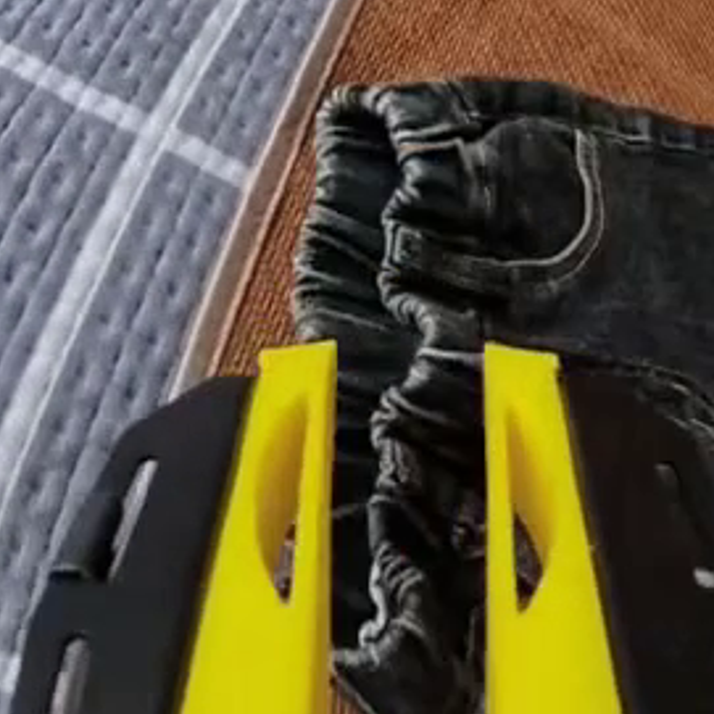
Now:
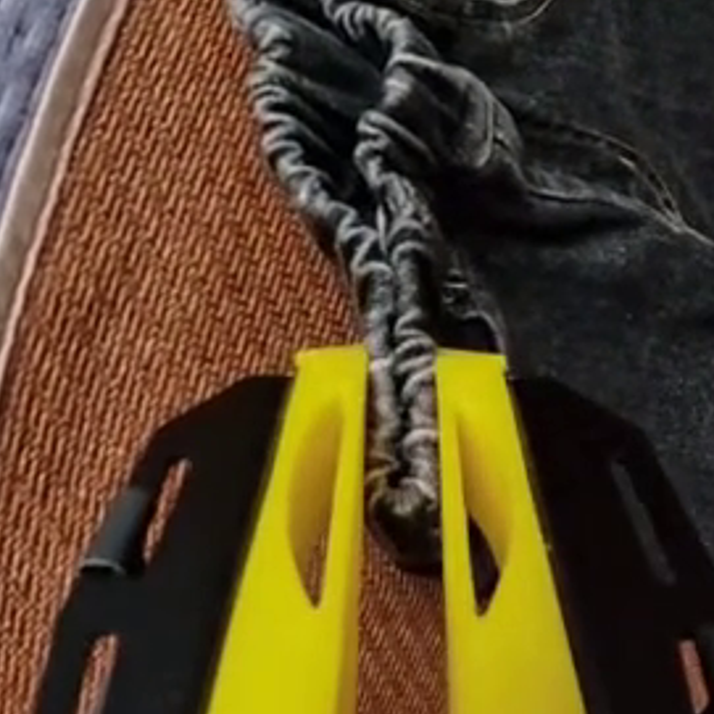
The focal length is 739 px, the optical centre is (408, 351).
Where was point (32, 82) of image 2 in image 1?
[182, 329]
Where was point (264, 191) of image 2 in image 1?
hidden
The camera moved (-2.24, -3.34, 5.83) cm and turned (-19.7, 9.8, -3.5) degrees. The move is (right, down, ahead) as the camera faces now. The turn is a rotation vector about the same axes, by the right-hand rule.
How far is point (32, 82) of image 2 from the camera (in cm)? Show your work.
In image 1: (182, 329)
Lens distortion: too large to triangulate
Depth: about 24.7 cm
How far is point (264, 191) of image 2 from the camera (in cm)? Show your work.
In image 1: hidden, so can't triangulate
Depth: about 30.9 cm
